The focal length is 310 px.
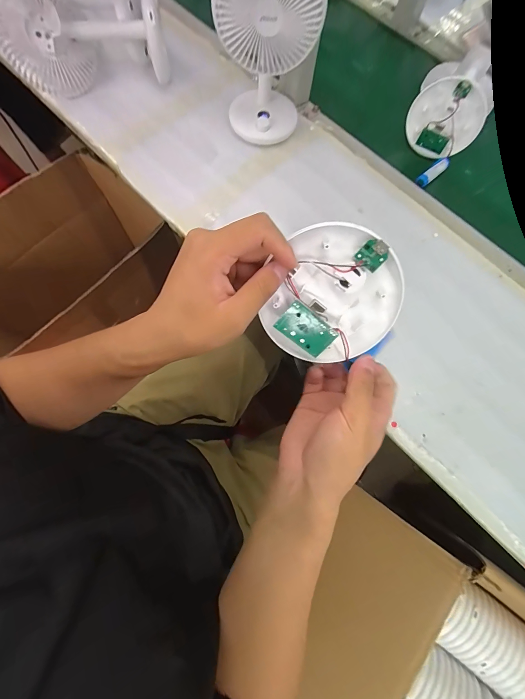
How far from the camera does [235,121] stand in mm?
494

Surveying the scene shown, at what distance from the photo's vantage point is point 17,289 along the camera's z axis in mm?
943

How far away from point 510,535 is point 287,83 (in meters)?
0.693

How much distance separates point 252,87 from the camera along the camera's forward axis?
1.694 feet

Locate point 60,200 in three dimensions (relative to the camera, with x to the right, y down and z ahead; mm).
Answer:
(-579, -426, 887)

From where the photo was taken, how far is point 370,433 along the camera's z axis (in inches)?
9.37

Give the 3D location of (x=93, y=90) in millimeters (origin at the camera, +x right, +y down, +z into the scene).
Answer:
(-293, -448, 534)

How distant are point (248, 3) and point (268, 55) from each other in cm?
5.7

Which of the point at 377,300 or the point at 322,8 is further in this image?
the point at 322,8

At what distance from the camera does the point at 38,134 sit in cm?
121.5

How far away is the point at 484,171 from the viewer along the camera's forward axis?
515 mm

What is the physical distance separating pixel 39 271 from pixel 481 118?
1.145 metres

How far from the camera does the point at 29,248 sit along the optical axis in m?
0.915

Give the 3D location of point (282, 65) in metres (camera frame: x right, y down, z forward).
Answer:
(0.027, -0.378, 0.411)

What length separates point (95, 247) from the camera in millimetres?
1028

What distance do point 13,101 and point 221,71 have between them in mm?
942

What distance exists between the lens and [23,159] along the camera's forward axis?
1329mm

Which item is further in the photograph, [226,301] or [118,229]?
[118,229]

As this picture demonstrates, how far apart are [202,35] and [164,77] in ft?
0.533

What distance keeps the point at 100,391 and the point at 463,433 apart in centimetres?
41.8

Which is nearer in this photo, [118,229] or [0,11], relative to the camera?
[0,11]

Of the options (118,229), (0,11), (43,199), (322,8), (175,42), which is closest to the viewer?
(322,8)

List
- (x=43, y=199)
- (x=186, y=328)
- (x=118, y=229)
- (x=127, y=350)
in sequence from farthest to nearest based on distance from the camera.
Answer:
(x=118, y=229) > (x=43, y=199) > (x=127, y=350) > (x=186, y=328)
